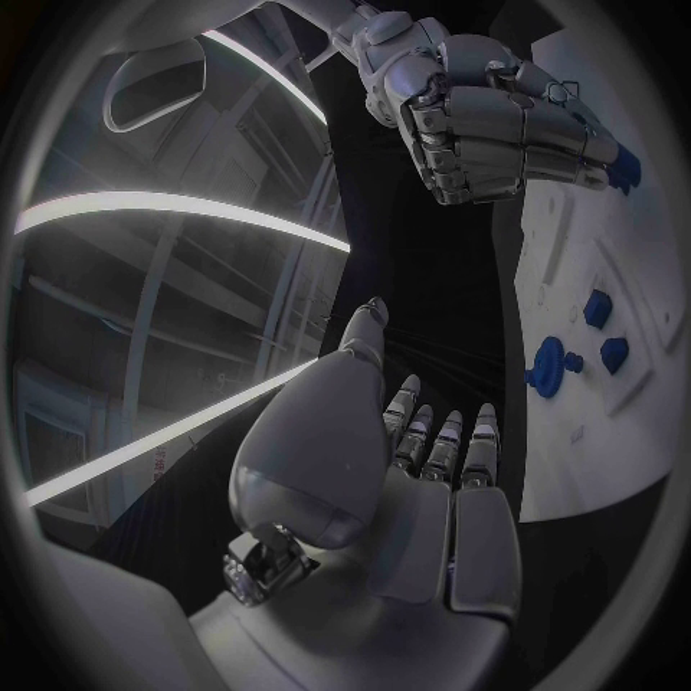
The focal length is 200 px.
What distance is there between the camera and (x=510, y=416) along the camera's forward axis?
26.1 centimetres

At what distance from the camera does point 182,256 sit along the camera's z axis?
163.8cm

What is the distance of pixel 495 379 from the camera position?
83.5cm
